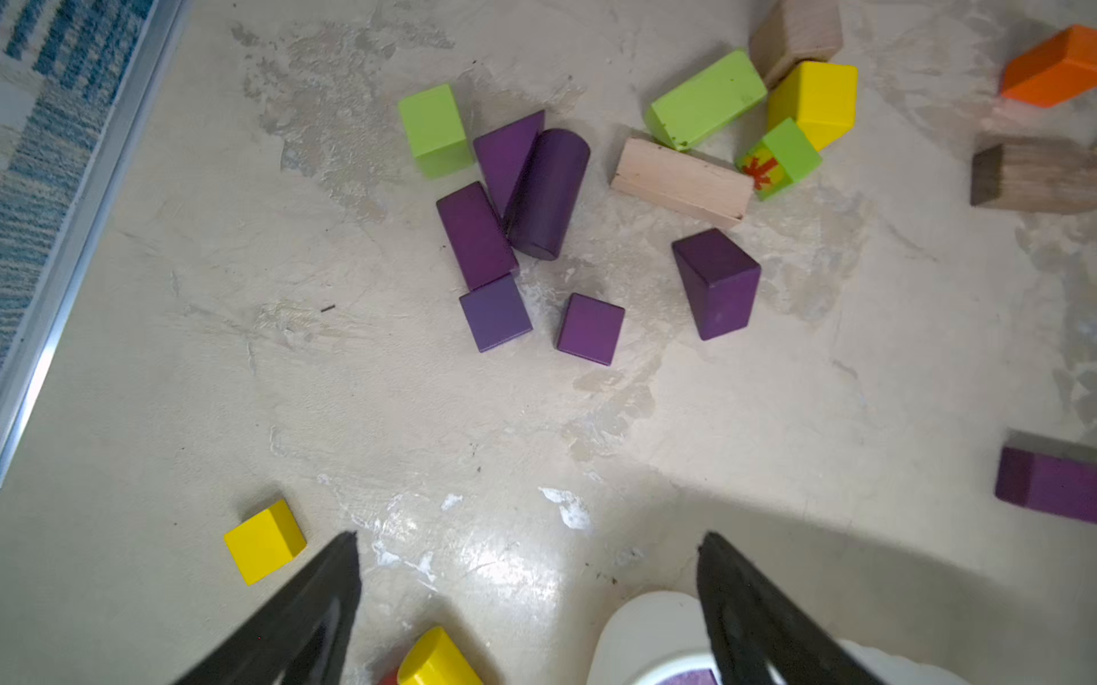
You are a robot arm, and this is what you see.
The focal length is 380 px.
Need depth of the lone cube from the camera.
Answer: approximately 19.7 centimetres
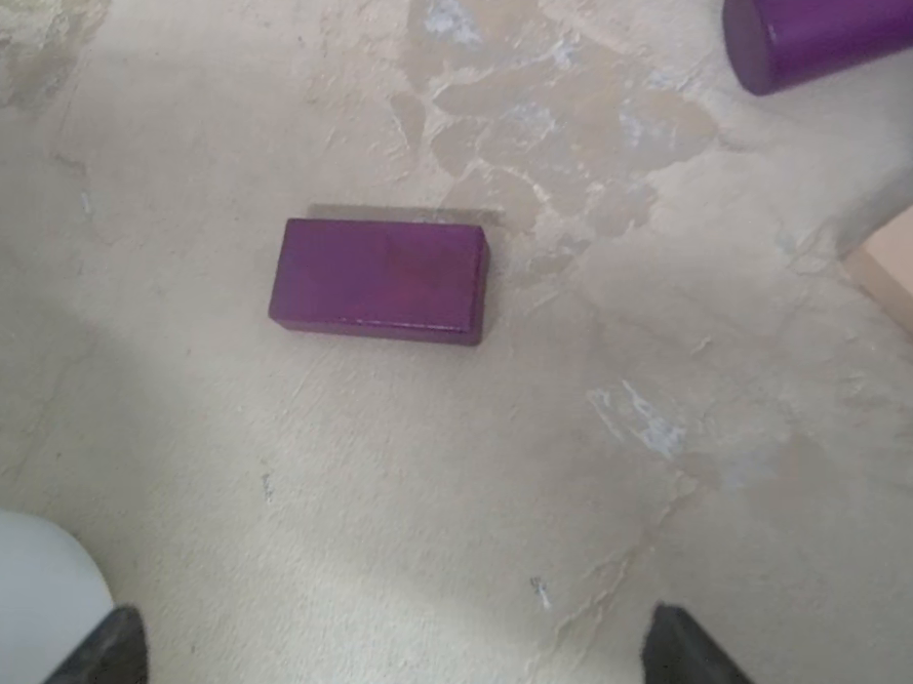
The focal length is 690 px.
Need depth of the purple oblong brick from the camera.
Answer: approximately 19.2 centimetres
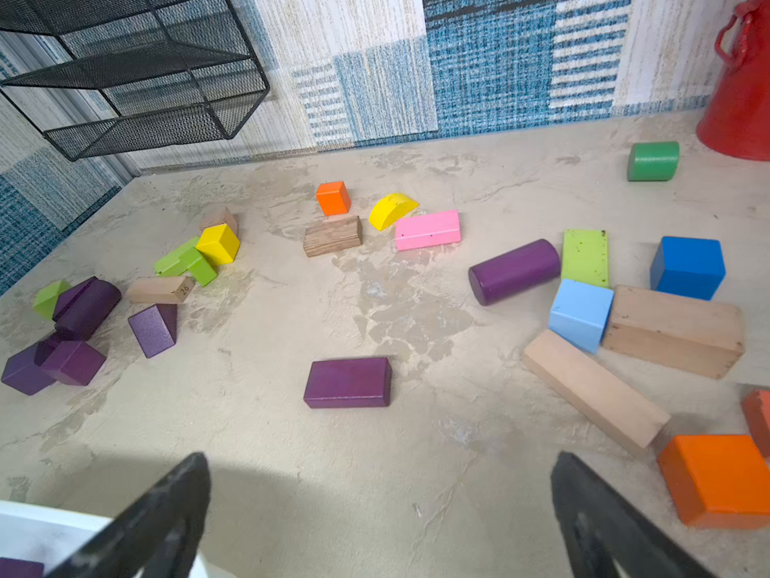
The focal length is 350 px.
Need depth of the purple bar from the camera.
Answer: approximately 24.3 centimetres
